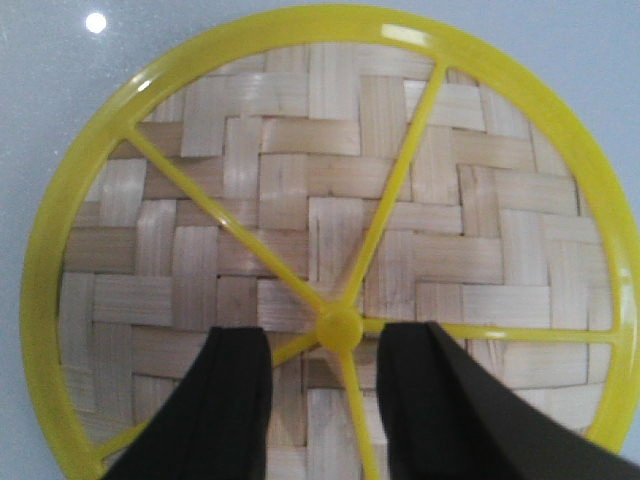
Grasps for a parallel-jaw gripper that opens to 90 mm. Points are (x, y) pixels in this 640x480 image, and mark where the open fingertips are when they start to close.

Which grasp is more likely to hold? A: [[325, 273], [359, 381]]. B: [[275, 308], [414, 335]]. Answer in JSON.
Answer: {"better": "B", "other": "slips"}

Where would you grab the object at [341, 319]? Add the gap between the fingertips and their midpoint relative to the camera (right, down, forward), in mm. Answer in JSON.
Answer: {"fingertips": [[293, 302], [393, 351]], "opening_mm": 33, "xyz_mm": [8, 29, 148]}

